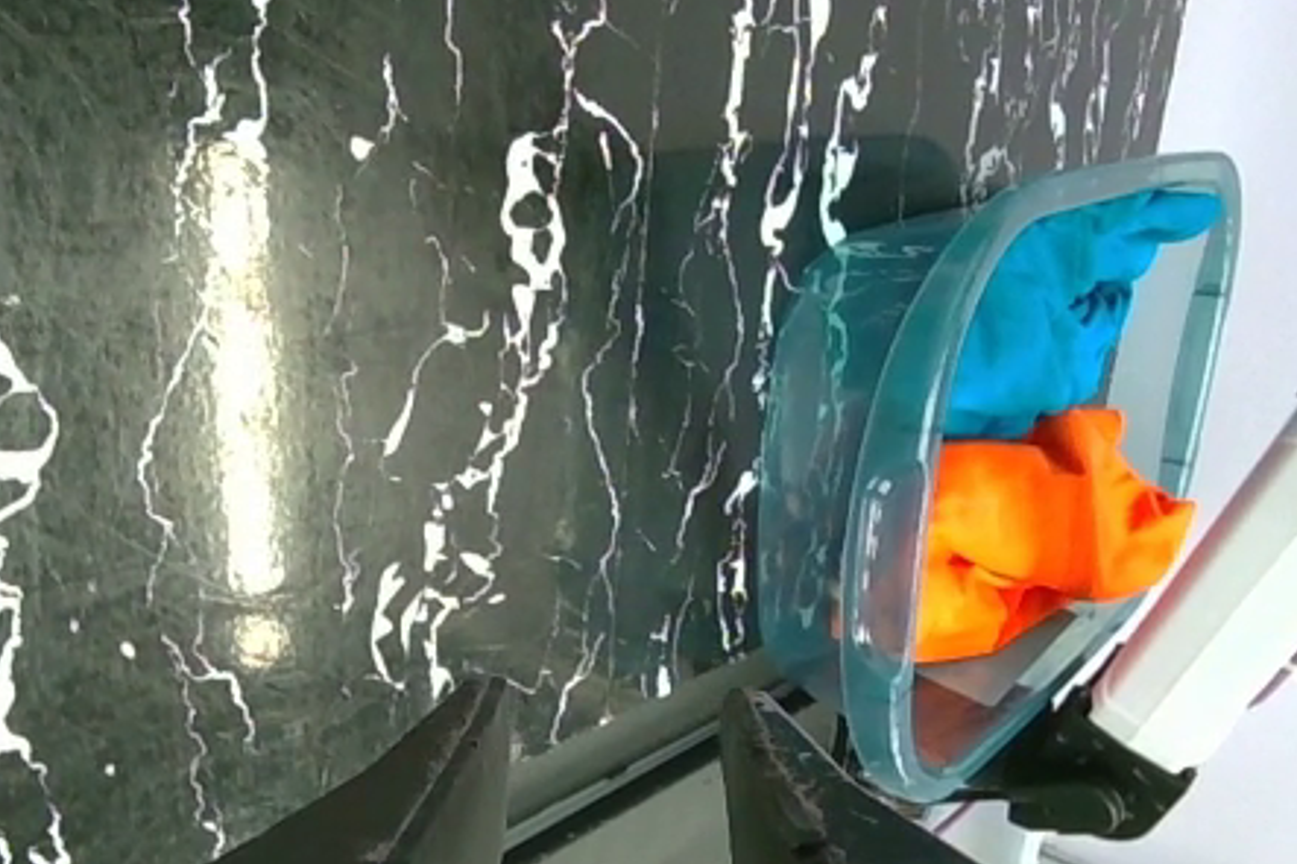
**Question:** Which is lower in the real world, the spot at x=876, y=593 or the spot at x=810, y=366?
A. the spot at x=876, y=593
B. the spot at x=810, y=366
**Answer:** B

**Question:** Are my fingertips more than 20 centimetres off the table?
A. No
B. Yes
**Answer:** A

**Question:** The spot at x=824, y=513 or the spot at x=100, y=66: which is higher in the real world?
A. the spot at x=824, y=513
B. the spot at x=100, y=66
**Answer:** A

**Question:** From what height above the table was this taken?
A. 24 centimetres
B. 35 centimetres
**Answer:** A

